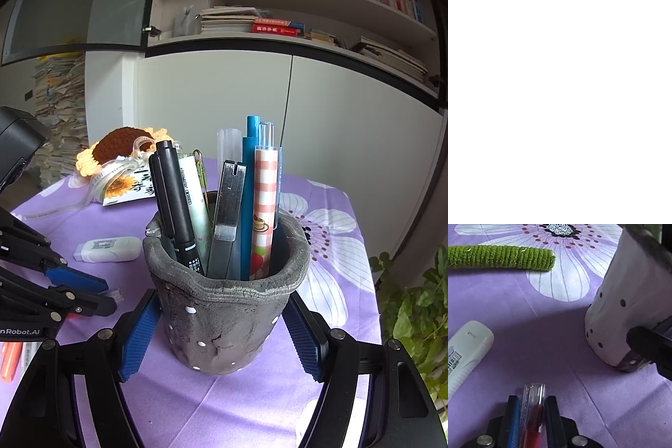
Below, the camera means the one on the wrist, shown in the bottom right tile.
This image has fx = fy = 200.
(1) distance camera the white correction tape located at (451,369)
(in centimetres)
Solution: 10.9 centimetres
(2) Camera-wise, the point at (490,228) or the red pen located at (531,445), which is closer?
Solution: The red pen located at (531,445)
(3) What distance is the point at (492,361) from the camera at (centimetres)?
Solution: 13.4 centimetres
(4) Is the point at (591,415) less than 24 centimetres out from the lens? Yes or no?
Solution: Yes
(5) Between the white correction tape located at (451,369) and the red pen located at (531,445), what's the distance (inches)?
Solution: 2.7 inches
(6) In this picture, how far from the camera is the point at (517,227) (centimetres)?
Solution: 22.5 centimetres
